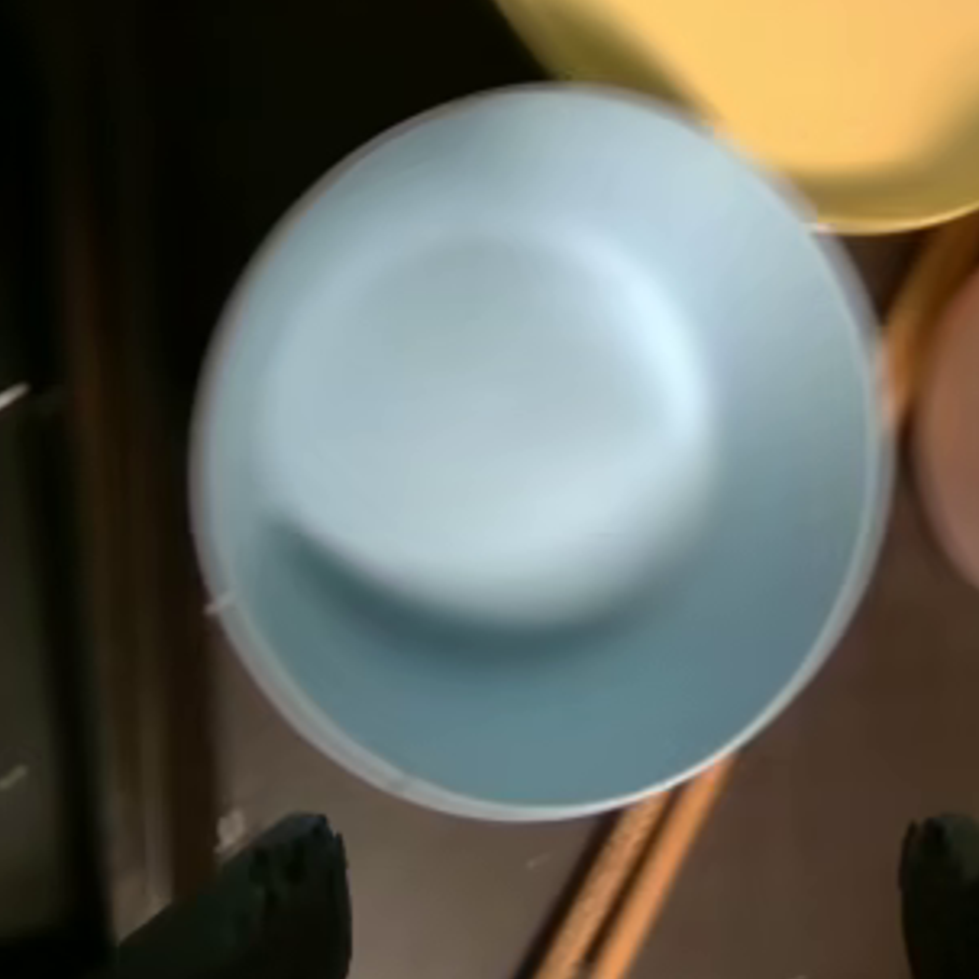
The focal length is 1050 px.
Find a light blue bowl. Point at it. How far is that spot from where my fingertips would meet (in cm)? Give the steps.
Where the fingertips would meet: at (607, 868), depth ~ 9.5 cm
Light blue bowl: at (541, 447), depth ~ 21.8 cm
Ahead = object depth - fingertip depth = 21.8 - 9.5 = 12.3 cm
Right of the fingertips ~ -1.5 cm
Down from the fingertips ~ -4.4 cm
Distance = sqrt(ahead**2 + right**2 + down**2) = sqrt(12.3**2 + (-1.5)**2 + (-4.4)**2) = 13.1 cm
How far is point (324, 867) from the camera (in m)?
0.088
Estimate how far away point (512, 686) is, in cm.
20.9
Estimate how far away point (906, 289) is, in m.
0.250
